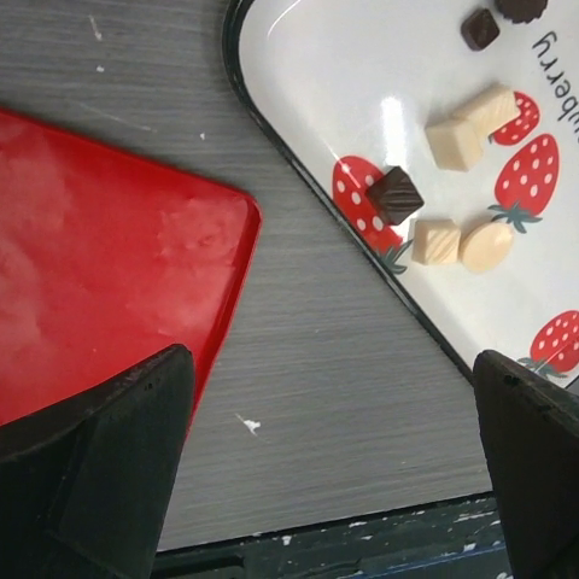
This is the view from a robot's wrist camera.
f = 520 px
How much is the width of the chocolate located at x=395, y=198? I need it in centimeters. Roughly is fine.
3 centimeters wide.
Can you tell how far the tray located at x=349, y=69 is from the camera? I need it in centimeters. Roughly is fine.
28 centimeters from the camera.
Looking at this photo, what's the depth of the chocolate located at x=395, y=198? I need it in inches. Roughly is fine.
About 12 inches from the camera.
